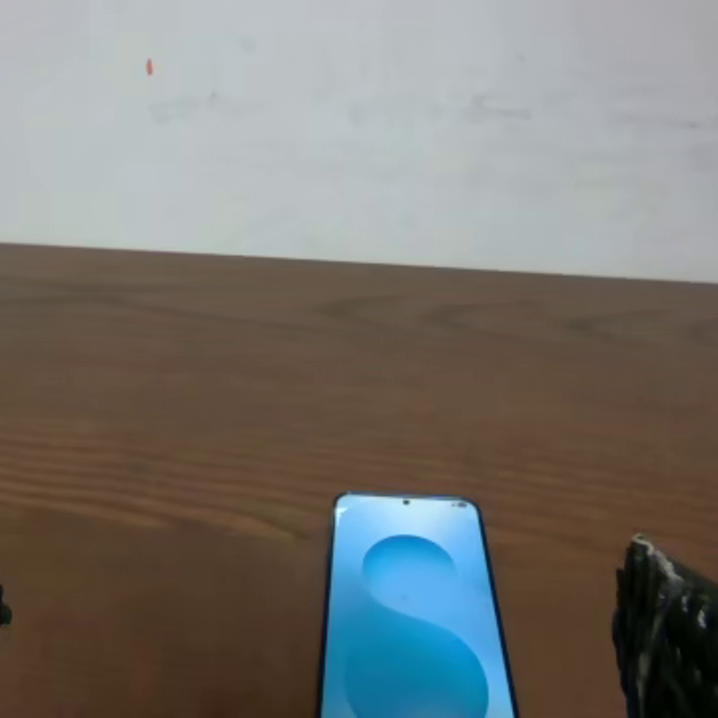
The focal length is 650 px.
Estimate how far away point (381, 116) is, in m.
0.545
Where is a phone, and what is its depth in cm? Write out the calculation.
Position in the image: (415, 645)
Edges: (328, 605), (495, 605)
Apparent size = 495 - 328 = 167 px
Actual size: about 7.2 cm
Distance = focal length * actual size / apparent size = 650 * 7.2 / 167 = 28.0 cm
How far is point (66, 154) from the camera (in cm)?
58.2
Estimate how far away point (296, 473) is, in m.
0.361
